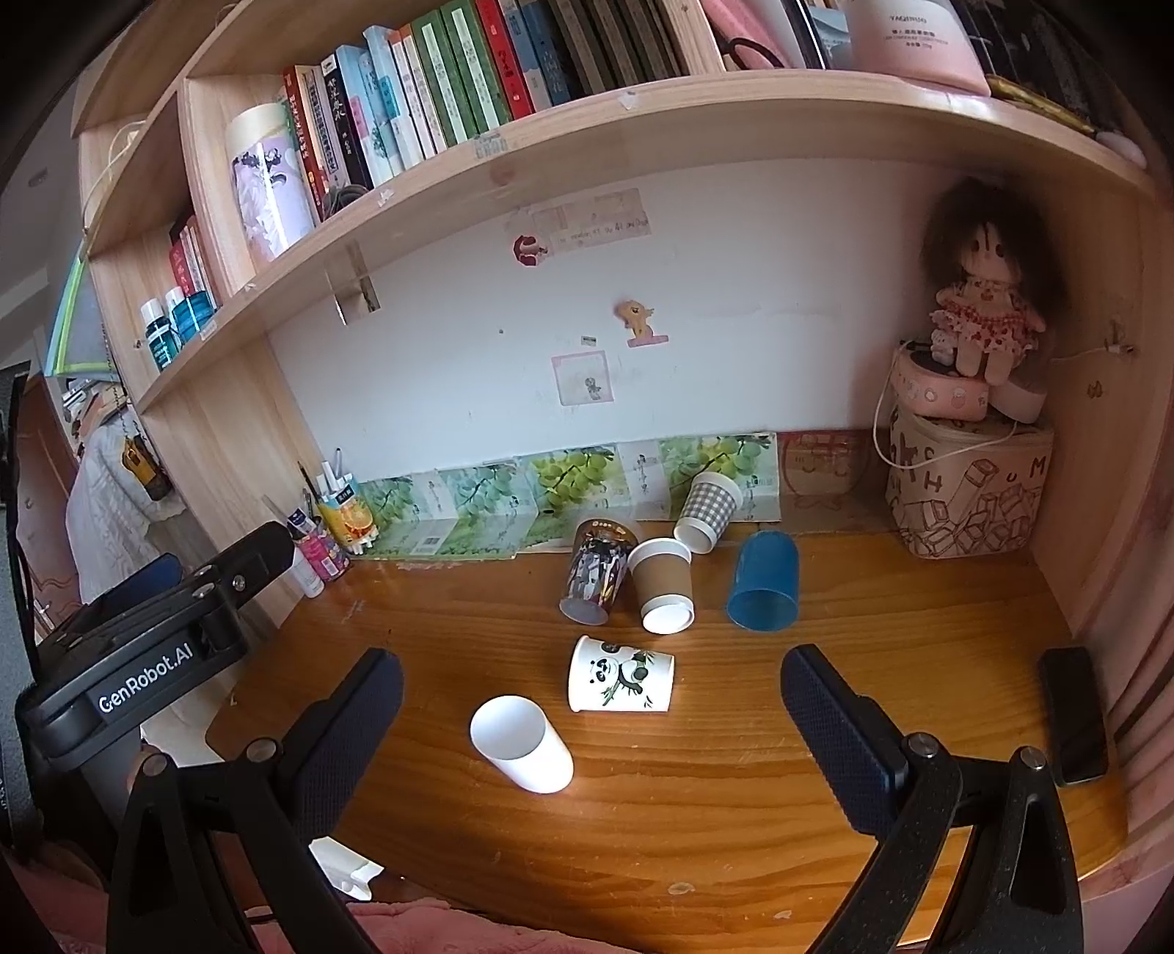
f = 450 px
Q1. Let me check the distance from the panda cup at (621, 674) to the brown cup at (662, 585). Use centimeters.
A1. 11.0

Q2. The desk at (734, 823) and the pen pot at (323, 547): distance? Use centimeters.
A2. 73.7

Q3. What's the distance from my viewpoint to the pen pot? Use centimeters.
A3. 69.3

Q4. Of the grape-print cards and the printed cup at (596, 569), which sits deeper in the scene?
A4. grape-print cards

